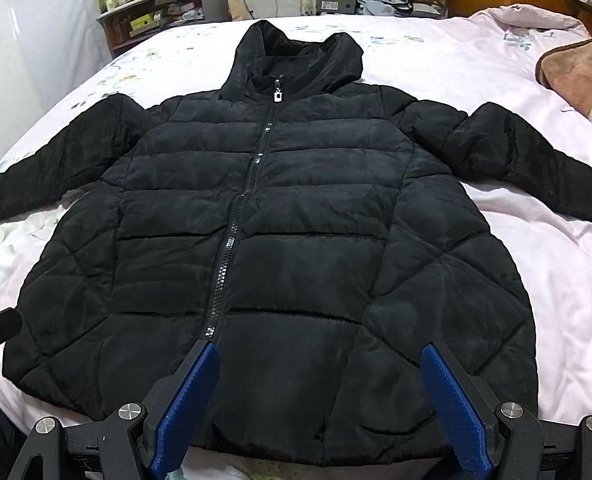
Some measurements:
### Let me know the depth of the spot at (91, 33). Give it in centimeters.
129.2 cm

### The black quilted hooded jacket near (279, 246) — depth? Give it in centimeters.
27.4 cm

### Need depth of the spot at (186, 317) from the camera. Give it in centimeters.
24.3 cm

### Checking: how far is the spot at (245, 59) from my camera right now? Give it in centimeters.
53.9 cm

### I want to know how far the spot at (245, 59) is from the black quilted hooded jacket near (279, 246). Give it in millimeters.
451 mm

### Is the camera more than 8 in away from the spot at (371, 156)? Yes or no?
yes

